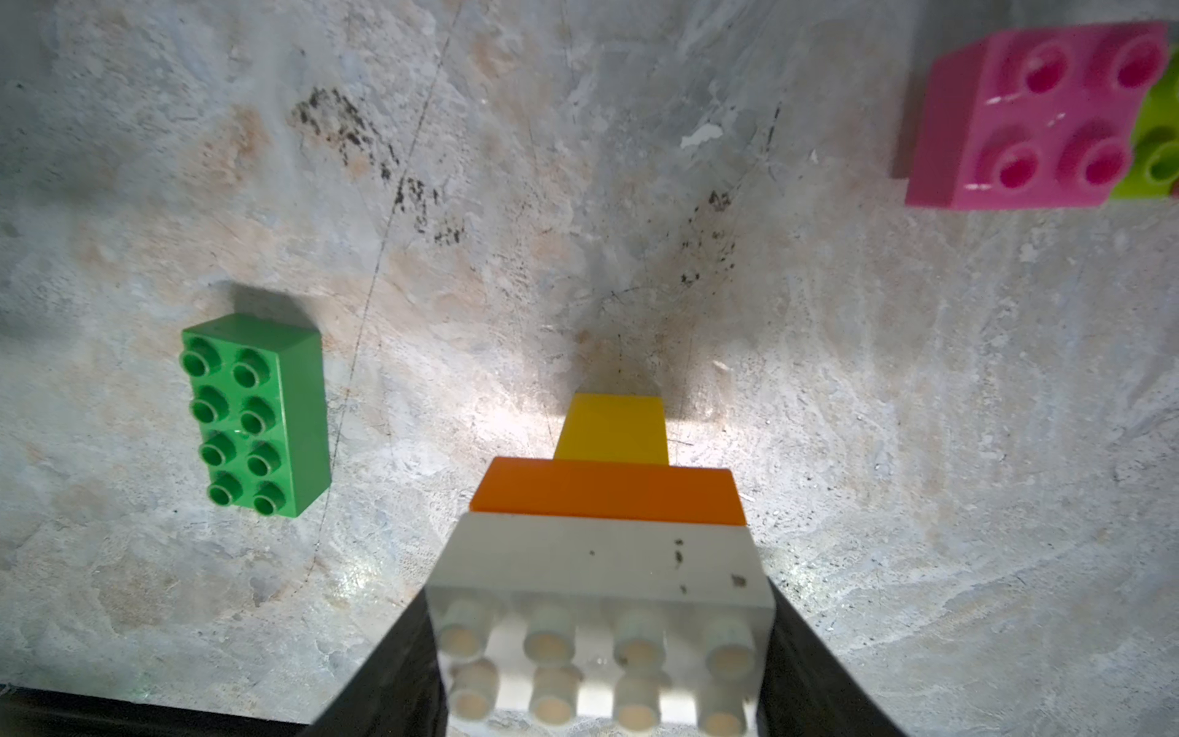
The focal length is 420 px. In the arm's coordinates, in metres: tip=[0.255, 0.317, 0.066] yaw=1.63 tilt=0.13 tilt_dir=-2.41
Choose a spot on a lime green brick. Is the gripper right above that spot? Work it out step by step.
Lime green brick: at (252, 362)
Going straight down, the gripper lands at: (602, 599)
Offset right in the image ≈ -0.113 m
Offset up in the image ≈ 0.035 m
Image right, in the arm's axes = (cos(yaw), sin(yaw)) = (cos(1.63), sin(1.63)) = (-0.059, 0.998)
Image up, in the arm's axes = (-sin(yaw), cos(yaw)) = (-0.998, -0.059)
Move = offset right · image right + offset up · image up = -0.113 · (-0.059, 0.998) + 0.035 · (-0.998, -0.059) = (-0.028, -0.115) m
Goal = tip + move = (0.255, 0.317) + (-0.028, -0.115) = (0.227, 0.202) m
Length of the move = √((-0.028)² + (-0.115)²) = 0.118 m
Lined up (within 0.02 m)? 0.118 ≥ 0.02, so no
